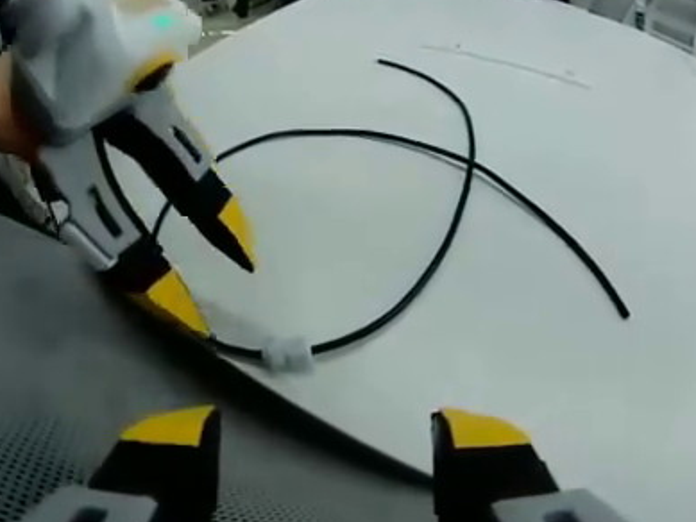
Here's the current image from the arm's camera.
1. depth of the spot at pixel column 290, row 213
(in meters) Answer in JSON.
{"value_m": 0.341}
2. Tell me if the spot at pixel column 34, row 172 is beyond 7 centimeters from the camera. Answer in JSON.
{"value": true}
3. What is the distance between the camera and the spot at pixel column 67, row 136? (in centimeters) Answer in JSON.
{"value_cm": 11.8}
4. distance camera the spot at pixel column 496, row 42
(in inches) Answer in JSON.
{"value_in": 22.1}
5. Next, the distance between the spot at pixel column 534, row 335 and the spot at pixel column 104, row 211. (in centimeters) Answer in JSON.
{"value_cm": 27.4}
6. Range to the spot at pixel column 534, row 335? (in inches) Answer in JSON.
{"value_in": 9.6}
